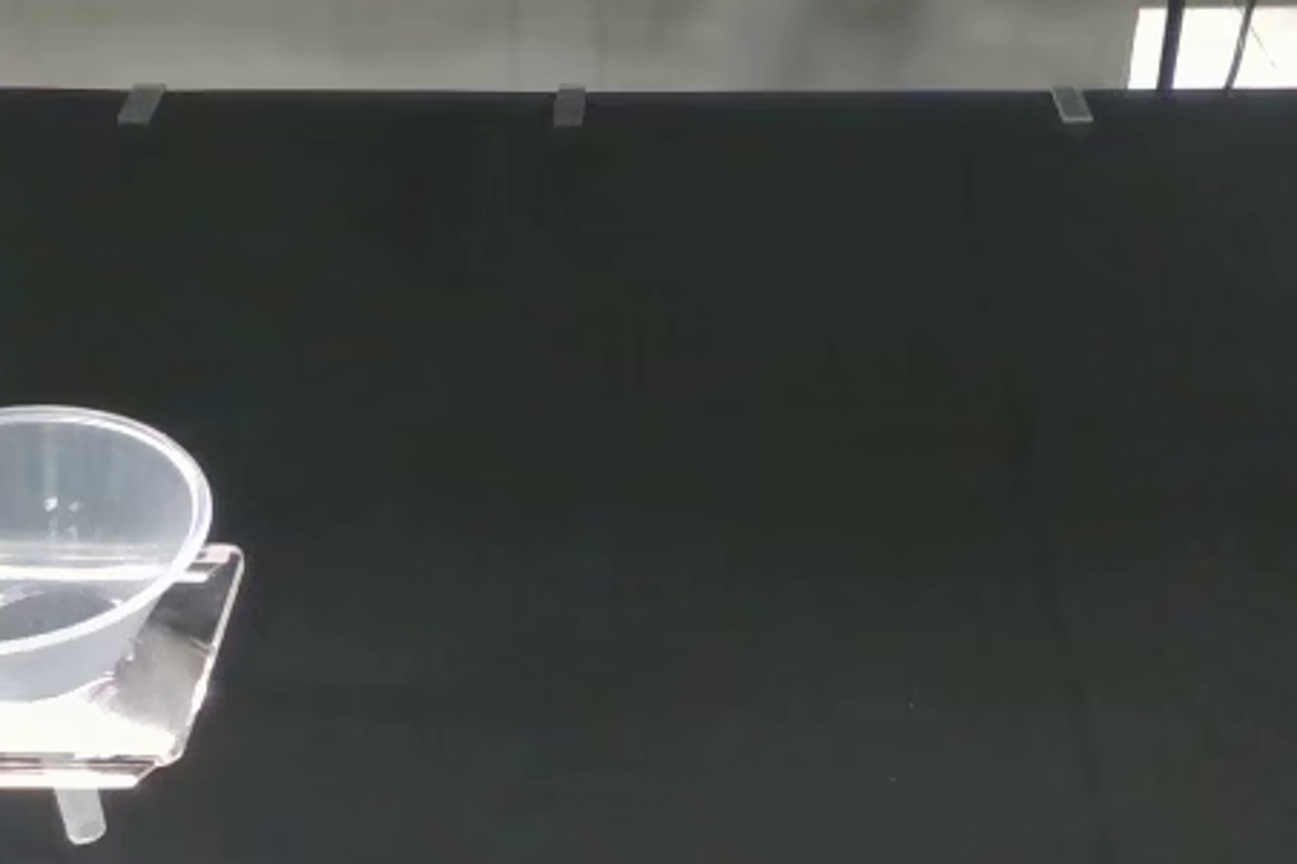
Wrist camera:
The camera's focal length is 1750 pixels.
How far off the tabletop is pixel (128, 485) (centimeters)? 20.5 centimeters
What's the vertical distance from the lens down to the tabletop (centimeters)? 49.3 centimeters
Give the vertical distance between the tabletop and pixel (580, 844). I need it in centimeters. 0.0 centimeters
